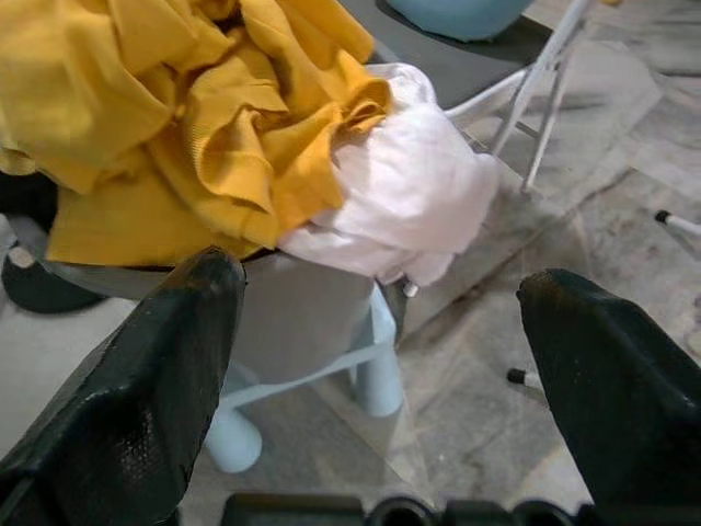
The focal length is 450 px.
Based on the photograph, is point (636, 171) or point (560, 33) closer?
point (560, 33)

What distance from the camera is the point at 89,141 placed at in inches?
8.56

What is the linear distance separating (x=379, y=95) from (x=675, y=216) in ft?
3.183

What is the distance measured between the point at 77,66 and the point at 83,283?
12.1cm

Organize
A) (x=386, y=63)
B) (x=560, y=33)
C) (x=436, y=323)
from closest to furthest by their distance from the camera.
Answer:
(x=386, y=63) → (x=560, y=33) → (x=436, y=323)

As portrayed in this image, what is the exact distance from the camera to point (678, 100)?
1.240m

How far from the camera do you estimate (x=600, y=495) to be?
74 mm

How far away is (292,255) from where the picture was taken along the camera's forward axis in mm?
264

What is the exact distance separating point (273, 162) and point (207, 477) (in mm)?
674

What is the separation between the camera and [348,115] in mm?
306

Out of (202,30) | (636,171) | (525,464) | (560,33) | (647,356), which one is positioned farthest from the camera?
(636,171)

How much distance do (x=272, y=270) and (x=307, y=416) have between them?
1.987ft

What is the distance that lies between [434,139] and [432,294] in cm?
65.5

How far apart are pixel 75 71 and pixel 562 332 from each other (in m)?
0.222

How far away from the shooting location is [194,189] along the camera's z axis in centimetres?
24.6

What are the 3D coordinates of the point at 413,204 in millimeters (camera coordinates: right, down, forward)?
(40, -36, 281)

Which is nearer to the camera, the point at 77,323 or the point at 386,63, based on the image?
the point at 386,63

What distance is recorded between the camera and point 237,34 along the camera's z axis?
275mm

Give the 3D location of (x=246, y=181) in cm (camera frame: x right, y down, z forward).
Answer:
(-5.4, -4.2, 23.5)

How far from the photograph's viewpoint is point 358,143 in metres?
0.305

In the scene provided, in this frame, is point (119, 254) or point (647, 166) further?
point (647, 166)

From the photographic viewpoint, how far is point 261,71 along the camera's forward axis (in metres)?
0.276

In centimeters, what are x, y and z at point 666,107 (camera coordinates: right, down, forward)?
(87.4, -42.4, 122.1)
